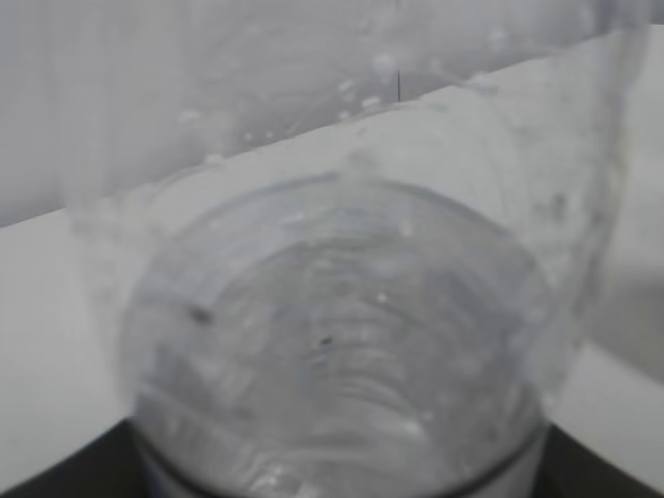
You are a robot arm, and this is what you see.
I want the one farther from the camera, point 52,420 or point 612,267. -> point 612,267
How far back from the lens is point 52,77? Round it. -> around 34 centimeters
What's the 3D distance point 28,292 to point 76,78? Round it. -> around 15 centimeters
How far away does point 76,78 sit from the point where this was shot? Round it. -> around 34 centimeters
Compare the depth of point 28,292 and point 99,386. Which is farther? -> point 28,292
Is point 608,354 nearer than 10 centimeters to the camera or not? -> no
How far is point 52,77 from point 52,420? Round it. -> around 24 centimeters
